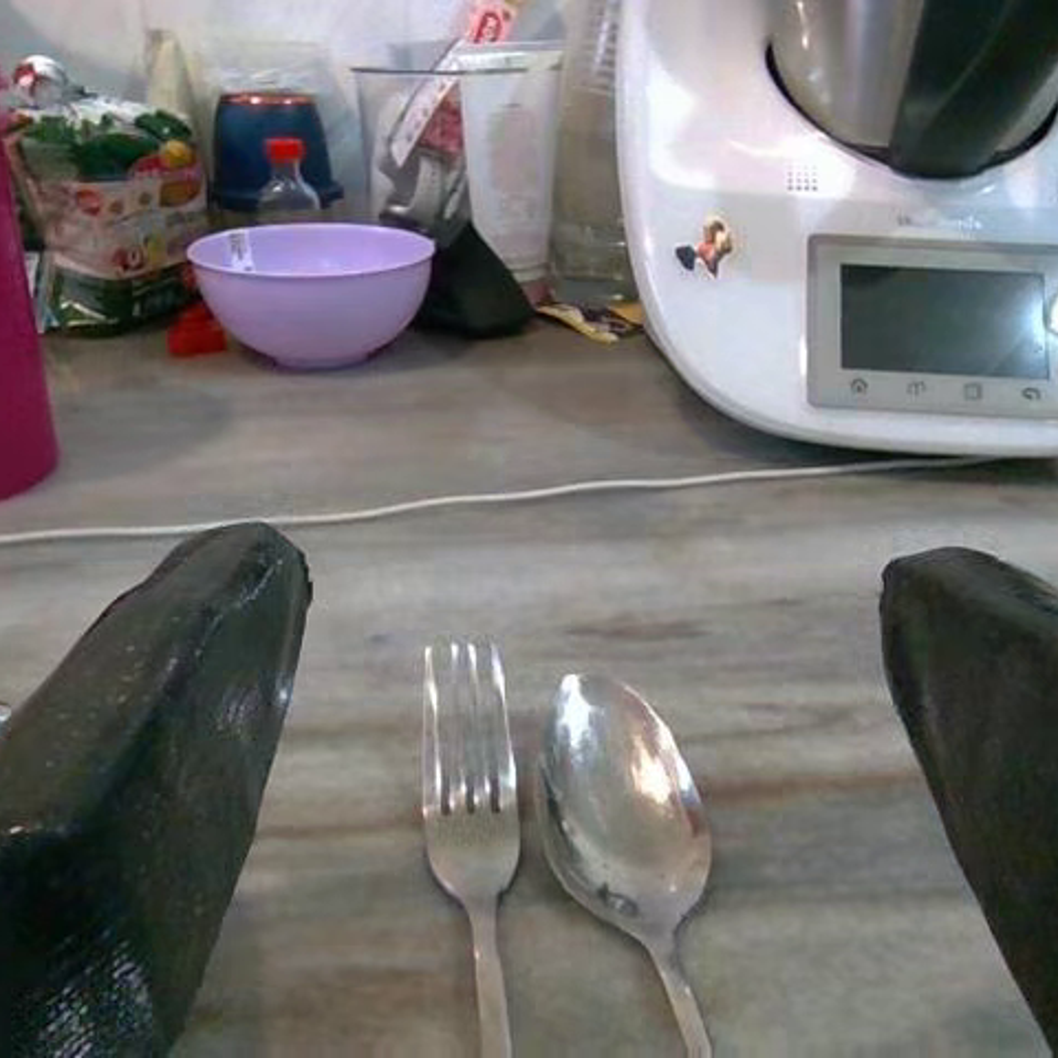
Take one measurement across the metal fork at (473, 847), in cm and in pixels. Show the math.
Real size ≈ 2.2 cm
Endpoints: (425, 851), (520, 844)
Size in the image = √((520 - 425)² + (851 - 844)²) = 95 px
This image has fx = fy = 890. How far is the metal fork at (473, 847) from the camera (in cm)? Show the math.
Depth = focal length · real size / size in the image = 890 · 2.2 / 95 = 20.6 cm
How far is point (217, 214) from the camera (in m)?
0.583
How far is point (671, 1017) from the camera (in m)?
0.174
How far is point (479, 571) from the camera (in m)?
0.323
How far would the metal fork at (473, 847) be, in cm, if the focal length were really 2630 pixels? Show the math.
Depth = focal length · real size / size in the image = 2630 · 2.2 / 95 = 60.9 cm
